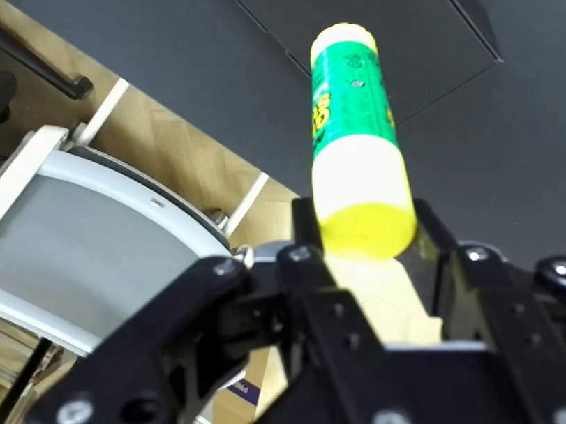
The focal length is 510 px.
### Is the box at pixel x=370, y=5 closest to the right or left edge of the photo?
right

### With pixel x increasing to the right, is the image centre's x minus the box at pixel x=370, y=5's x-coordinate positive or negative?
negative

